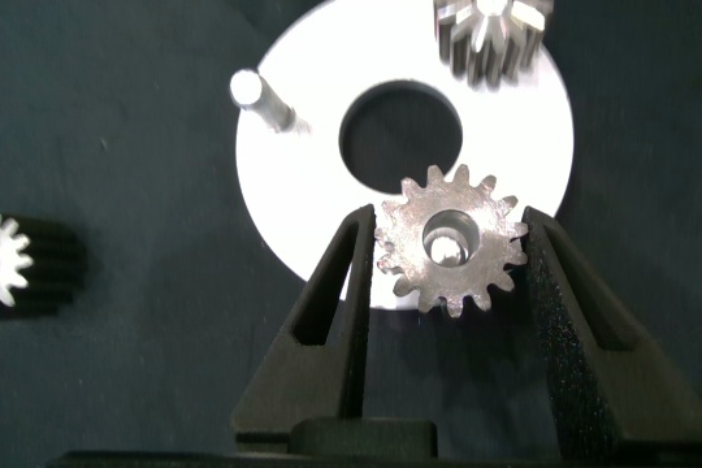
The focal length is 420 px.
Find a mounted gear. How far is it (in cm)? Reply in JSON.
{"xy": [490, 38], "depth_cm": 14.8}
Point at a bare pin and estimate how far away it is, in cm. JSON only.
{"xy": [250, 95], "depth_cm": 15.1}
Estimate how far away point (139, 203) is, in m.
0.183
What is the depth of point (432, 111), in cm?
18.1
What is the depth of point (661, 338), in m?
0.164
